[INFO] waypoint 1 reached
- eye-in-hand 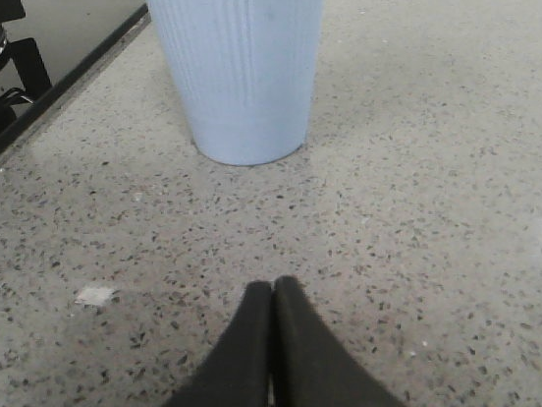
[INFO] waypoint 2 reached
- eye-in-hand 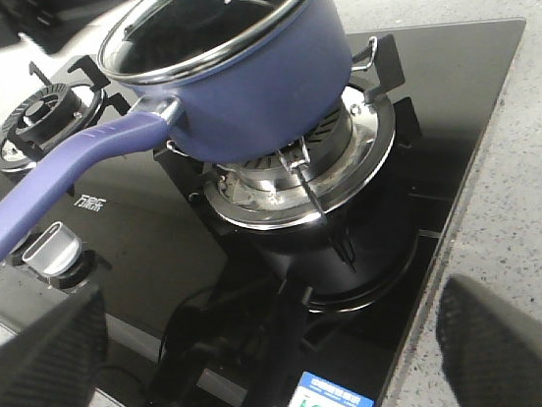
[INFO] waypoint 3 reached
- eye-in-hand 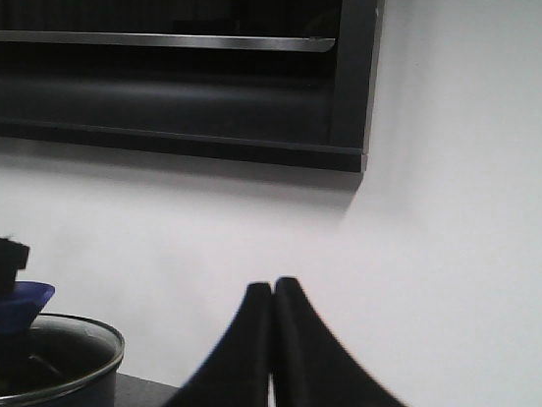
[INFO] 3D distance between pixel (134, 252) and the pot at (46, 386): 32.9 cm
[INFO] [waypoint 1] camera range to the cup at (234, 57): 18.1 cm
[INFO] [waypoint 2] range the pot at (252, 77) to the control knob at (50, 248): 25.8 cm
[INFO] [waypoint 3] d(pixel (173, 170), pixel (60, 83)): 18.8 cm
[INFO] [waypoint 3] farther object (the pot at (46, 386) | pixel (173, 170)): pixel (173, 170)
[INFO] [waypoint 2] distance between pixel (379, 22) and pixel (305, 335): 35.5 cm
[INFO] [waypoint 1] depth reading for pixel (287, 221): 19.2 cm
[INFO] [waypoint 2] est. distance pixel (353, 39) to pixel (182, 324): 33.7 cm
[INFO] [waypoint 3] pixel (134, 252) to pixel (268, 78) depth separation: 9.6 cm
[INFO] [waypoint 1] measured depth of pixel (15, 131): 25.8 cm
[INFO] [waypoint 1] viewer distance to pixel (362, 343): 14.9 cm
